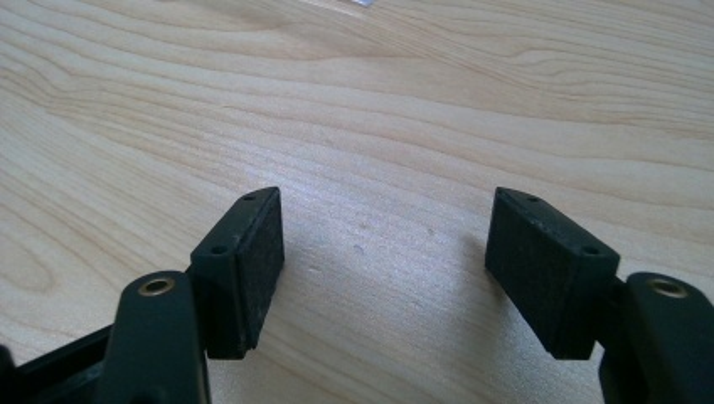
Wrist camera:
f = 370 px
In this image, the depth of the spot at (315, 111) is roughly 138 millimeters.
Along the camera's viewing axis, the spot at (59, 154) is 131 millimeters out.
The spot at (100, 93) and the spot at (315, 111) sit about 87 millimeters from each other.
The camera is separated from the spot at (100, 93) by 144 millimeters.
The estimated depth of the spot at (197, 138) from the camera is 133 millimeters.
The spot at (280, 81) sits 146 millimeters from the camera.
